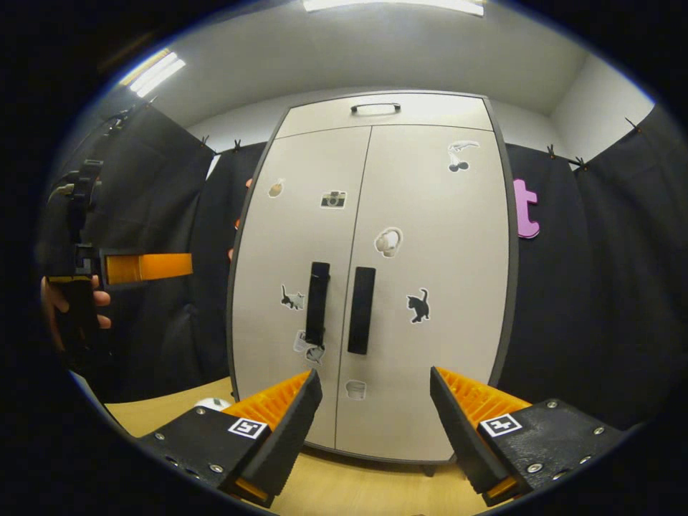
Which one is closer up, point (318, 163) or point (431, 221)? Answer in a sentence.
In the comparison between point (318, 163) and point (431, 221), the closer to the camera is point (431, 221).
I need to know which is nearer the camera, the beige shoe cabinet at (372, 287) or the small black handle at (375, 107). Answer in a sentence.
Comparing the beige shoe cabinet at (372, 287) with the small black handle at (375, 107), the nearer to the camera is the beige shoe cabinet.
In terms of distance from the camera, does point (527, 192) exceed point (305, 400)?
Yep
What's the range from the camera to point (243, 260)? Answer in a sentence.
In camera coordinates, point (243, 260) has a depth of 43.5cm.
